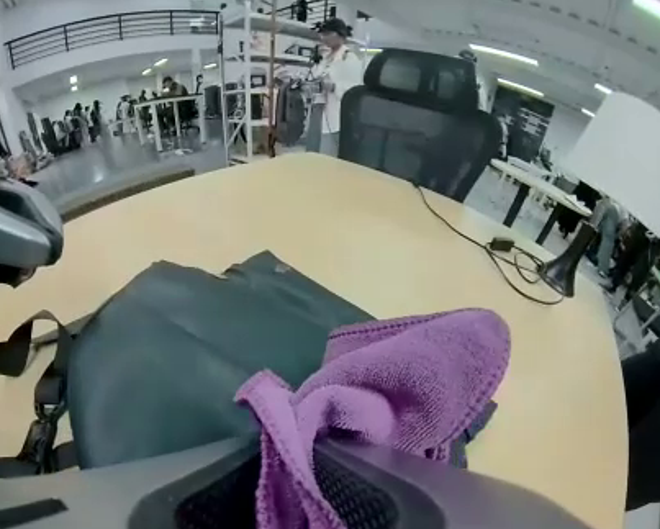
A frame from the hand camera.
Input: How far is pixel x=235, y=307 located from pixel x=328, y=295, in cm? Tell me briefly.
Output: Around 10.5cm.
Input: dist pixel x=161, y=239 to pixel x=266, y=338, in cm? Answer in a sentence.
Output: It's about 28.7cm.
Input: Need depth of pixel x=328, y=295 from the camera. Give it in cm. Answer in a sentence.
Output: It's roughly 27.7cm from the lens.
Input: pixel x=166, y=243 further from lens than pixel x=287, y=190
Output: No.
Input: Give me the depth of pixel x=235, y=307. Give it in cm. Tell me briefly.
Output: Maybe 21.9cm.
